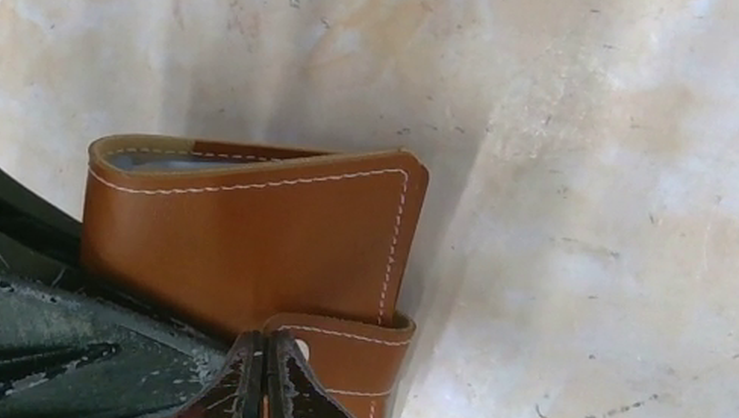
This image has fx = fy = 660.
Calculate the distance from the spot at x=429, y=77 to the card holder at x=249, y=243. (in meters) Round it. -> about 0.06 meters
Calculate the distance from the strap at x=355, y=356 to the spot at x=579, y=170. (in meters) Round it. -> about 0.07 meters
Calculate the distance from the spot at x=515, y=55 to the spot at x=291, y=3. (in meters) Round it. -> about 0.06 meters
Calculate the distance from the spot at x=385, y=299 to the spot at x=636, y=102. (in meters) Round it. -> about 0.07 meters
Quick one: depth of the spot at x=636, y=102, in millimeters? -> about 151 millimeters
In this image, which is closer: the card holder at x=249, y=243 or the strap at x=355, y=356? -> the card holder
